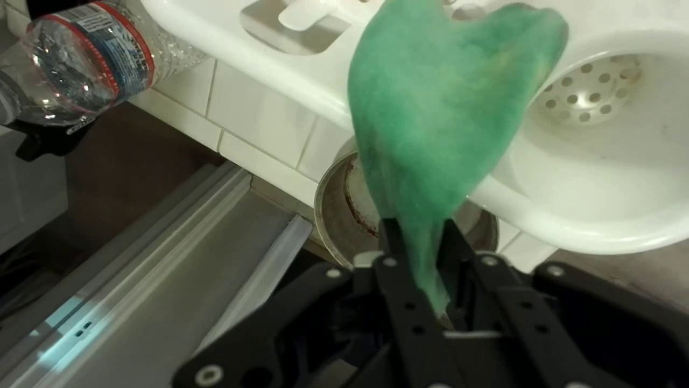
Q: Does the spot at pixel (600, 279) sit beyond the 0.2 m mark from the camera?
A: nope
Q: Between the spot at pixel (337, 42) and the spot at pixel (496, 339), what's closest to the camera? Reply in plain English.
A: The nearer one is the spot at pixel (496, 339).
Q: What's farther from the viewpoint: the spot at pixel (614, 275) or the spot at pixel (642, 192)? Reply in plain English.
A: It would be the spot at pixel (614, 275).
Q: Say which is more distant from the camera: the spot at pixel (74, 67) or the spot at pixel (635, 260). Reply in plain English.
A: I'd go with the spot at pixel (635, 260).
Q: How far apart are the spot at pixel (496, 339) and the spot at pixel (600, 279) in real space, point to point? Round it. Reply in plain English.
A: Straight line: 0.05 m.
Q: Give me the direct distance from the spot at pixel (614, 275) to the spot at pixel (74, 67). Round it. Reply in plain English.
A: Close to 1.62 m.
